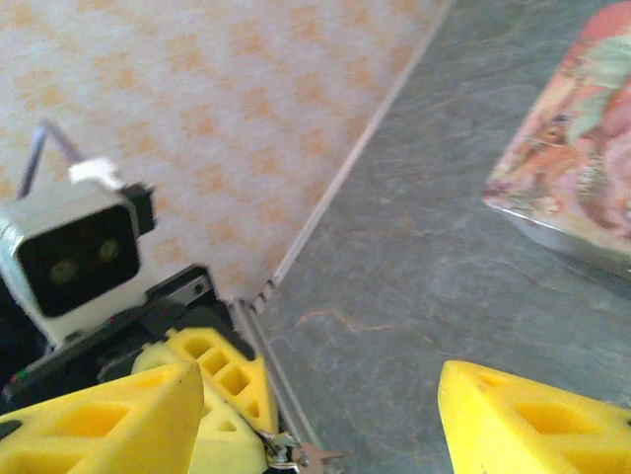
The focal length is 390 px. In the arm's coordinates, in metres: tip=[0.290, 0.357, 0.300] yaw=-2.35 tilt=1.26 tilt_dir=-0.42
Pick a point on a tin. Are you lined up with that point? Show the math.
Tin: at (582, 148)
Going straight down, the gripper lands: right of the image
Gap right in the image ≈ 0.065 m, after correcting for the viewing angle (in raw pixels, the point is left of the landing spot)
Gap up in the image ≈ 0.179 m
Image right, in the arm's axes = (cos(yaw), sin(yaw)) = (cos(-2.35), sin(-2.35)) = (-0.703, -0.711)
Image up, in the arm's axes = (-sin(yaw), cos(yaw)) = (0.711, -0.703)
Move = gap right * image right + gap up * image up = 0.065 * (-0.703, -0.711) + 0.179 * (0.711, -0.703) = (0.082, -0.172) m
Target = tip + move = (0.290, 0.357) + (0.082, -0.172) = (0.372, 0.185) m
Length of the move = sqrt(0.082^2 + (-0.172)^2) = 0.191 m
Lined up (within 0.02 m)? 0.191 >= 0.02, so no
